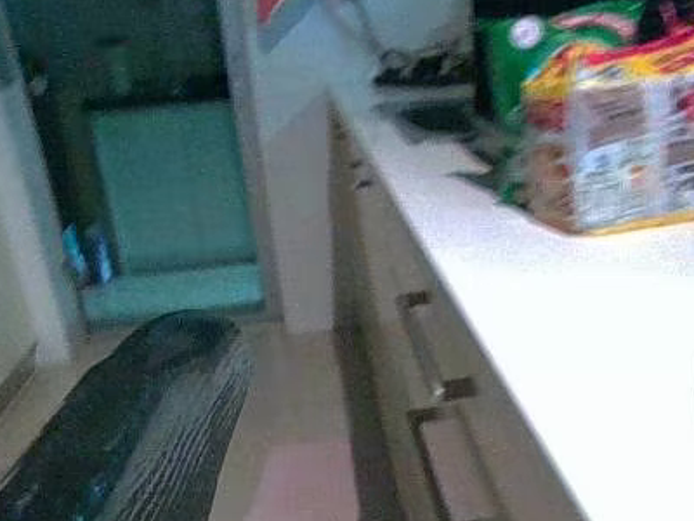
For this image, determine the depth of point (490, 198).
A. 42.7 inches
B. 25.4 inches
B. 25.4 inches
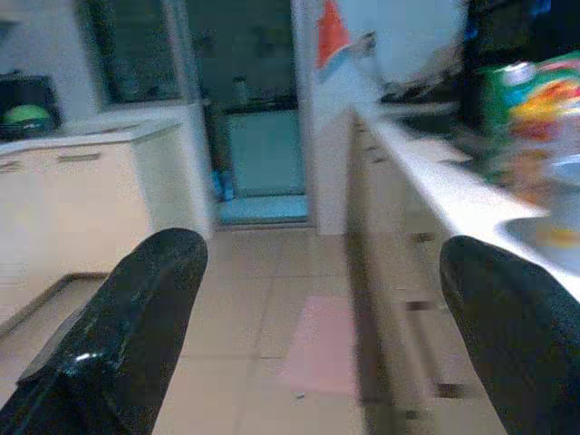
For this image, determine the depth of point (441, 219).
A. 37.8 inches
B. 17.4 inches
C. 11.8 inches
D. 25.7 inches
B. 17.4 inches
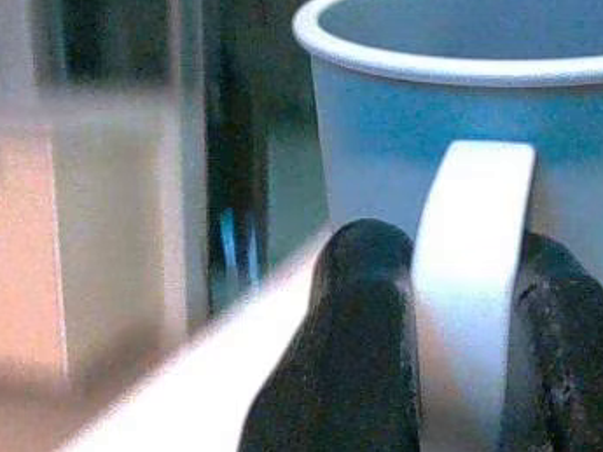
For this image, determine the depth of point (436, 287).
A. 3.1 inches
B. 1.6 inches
A. 3.1 inches
